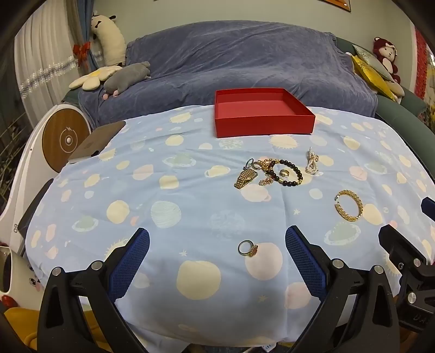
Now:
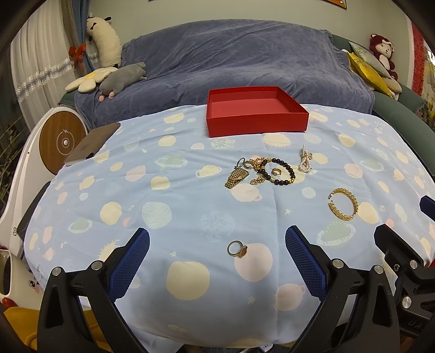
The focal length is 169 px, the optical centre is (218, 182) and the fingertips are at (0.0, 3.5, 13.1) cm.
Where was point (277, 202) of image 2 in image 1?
[286, 203]
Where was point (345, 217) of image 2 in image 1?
[351, 218]
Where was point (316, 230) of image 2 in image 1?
[323, 230]
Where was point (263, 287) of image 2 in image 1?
[273, 285]
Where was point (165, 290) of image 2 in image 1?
[175, 290]
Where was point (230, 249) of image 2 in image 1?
[240, 249]
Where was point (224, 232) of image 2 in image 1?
[235, 231]
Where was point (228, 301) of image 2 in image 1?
[239, 300]
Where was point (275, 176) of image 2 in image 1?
[283, 178]
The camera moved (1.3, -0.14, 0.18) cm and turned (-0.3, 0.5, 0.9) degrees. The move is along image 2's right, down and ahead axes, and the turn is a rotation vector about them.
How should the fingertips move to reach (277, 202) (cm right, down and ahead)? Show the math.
In image 1: (286, 203)
Lens distortion: small
With the camera's turn undone = (286, 203) rotated by (0.3, -0.5, -0.9) degrees = (285, 201)
Shift in x = 285 − 277 = 8 px, too small to triangulate
Estimated depth ≈ 23.7 cm
Right of the camera ≈ 8.7 cm
Down from the camera ≈ 3.0 cm
From the fingertips = (right, down, depth) − fingertips = (8.7, 3.0, 23.7) − (0.0, 3.5, 13.1) = (8.7, -0.5, 10.6) cm
Between the fingers? no
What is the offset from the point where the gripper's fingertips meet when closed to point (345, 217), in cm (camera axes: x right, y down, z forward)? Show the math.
In image 1: (351, 218)
Lens distortion: too large to triangulate
Estimated depth ≈ 20.0 cm
Right of the camera ≈ 19.4 cm
Down from the camera ≈ 5.3 cm
From the fingertips = (right, down, depth) − fingertips = (19.4, 5.3, 20.0) − (0.0, 3.5, 13.1) = (19.4, 1.8, 6.9) cm
Between the fingers? no
